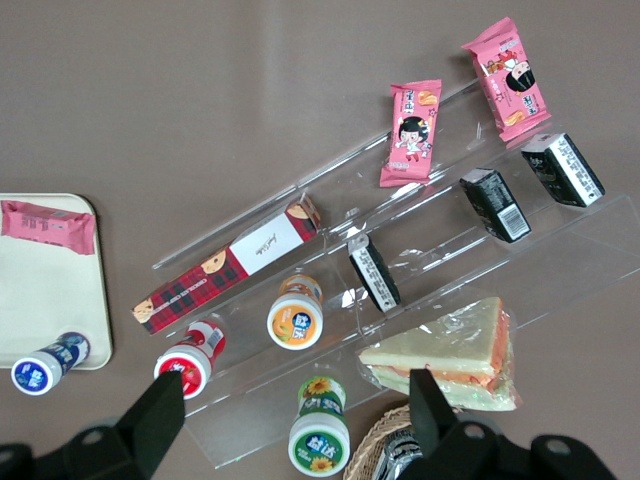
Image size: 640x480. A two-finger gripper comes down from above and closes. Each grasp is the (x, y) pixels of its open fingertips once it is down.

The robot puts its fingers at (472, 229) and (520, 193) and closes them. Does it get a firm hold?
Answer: Yes

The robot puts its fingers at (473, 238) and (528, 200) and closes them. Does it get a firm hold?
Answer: Yes

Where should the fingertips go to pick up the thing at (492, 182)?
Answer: [[470, 217], [513, 190]]

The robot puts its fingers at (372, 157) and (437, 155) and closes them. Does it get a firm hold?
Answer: No

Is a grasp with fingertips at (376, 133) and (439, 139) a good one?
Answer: Yes

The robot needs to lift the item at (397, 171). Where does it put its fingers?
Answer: [[379, 132], [436, 137]]

